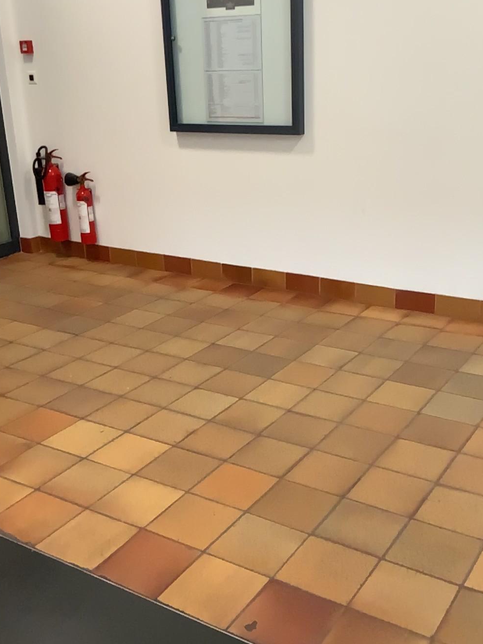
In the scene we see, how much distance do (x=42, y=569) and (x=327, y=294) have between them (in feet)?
9.21

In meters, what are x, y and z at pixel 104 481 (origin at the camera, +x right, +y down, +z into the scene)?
(-0.51, 0.59, 2.88)

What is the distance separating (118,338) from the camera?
424cm

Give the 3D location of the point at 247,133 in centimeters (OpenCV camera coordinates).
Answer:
(3, -116, 480)

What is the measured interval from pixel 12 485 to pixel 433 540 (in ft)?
4.92

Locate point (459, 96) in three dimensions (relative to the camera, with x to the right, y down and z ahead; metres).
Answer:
(1.14, -1.17, 4.05)

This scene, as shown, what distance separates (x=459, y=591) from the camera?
7.34 feet

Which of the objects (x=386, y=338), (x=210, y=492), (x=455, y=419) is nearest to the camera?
(x=210, y=492)

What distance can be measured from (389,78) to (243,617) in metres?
3.06

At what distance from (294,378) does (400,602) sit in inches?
62.9

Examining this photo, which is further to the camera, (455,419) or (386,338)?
(386,338)

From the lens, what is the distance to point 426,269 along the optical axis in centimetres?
448

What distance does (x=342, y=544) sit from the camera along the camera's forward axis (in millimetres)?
2474

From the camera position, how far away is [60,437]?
10.5 ft

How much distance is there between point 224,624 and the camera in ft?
7.06

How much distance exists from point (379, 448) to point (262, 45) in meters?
2.64

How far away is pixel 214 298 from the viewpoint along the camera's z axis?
479cm

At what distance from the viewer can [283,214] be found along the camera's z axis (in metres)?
4.86

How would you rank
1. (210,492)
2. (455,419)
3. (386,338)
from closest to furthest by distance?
(210,492), (455,419), (386,338)

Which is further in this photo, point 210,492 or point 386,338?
point 386,338

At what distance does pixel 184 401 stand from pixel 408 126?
198cm

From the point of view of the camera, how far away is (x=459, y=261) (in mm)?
4355
